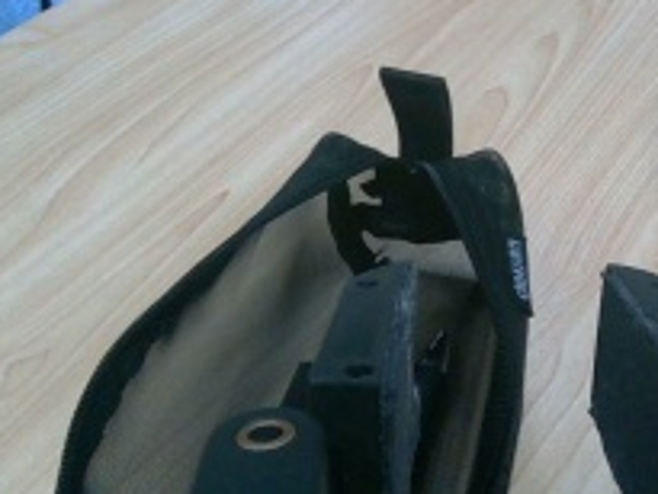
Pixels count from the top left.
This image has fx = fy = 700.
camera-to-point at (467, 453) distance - 20 centimeters
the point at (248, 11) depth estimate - 39 centimeters
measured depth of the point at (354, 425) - 8 centimeters
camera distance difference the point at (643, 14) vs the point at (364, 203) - 10 centimeters
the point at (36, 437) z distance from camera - 24 centimeters
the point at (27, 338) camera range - 27 centimeters
